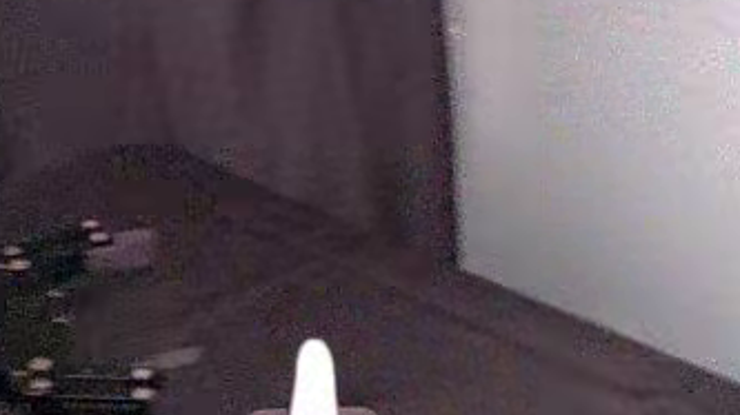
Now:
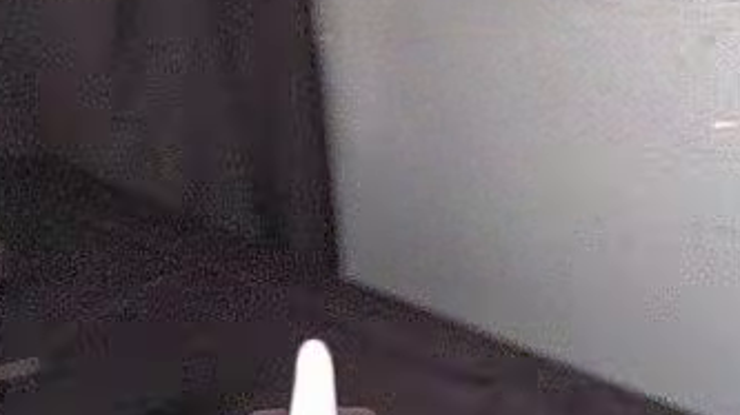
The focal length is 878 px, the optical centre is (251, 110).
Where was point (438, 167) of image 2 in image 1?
[570, 168]
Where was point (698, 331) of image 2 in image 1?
out of view
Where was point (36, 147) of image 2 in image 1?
[159, 135]
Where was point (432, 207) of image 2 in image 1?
[561, 209]
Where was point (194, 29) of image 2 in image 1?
[319, 21]
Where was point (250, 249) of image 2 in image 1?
[382, 245]
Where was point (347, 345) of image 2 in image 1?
[490, 348]
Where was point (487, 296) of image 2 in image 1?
[618, 304]
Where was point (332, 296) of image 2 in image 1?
[471, 296]
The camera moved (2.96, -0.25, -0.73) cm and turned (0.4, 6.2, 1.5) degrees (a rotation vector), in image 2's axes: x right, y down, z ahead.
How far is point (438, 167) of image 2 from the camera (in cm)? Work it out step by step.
In image 1: (570, 168)
Lens distortion: small
Without the rotation = (570, 168) rotated by (-0.4, -6.2, -1.5) degrees = (468, 165)
Shift in x = 468 − 438 = 30 px
Pixels from centre = 468 − 251 = 217 px
Depth = (focal length × move right − pixels from centre × move ahead) ÷ shift = (878 × 2.96 − 217 × (-0.73)) ÷ 30 = (2598.88 − (-158.41)) ÷ 30 = 2757.29 ÷ 30 = 91.9 cm
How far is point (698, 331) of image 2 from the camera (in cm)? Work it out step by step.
In image 1: out of view, so can't triangulate
Depth by eye ≈ 75.9 cm
